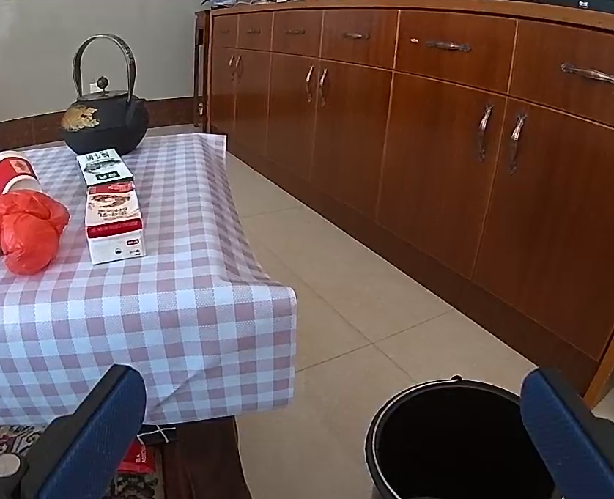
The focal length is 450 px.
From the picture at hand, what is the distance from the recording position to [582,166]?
28.55 inches

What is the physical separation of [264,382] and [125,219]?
0.599 ft

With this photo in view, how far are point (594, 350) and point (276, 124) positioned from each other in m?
1.415

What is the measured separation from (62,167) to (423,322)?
0.857 m

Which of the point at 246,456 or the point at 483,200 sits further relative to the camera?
the point at 483,200

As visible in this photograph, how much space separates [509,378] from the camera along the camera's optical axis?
881 mm

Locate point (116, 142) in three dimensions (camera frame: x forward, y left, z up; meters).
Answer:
(0.621, 0.287, 0.158)

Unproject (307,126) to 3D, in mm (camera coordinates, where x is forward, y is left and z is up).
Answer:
(1566, 1, 438)

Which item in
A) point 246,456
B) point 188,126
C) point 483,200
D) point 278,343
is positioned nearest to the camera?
point 278,343

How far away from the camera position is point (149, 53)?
2.576 metres

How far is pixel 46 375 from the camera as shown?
0.312 m

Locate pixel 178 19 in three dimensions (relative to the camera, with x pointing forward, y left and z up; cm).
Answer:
(255.3, 84.8, 147.2)

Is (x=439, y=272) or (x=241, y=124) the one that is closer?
(x=439, y=272)

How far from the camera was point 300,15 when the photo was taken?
1460 millimetres

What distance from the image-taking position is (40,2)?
2.072m

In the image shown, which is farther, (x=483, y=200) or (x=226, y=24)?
(x=226, y=24)

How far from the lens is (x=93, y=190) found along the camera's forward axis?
41.9 centimetres

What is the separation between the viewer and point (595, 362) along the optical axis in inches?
30.12

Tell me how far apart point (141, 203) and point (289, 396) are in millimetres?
263

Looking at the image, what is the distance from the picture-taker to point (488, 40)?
843 millimetres

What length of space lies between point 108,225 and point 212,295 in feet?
0.355

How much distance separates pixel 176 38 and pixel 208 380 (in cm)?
279.2

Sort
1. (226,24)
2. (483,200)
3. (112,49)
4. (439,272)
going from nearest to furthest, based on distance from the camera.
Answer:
(483,200)
(439,272)
(226,24)
(112,49)
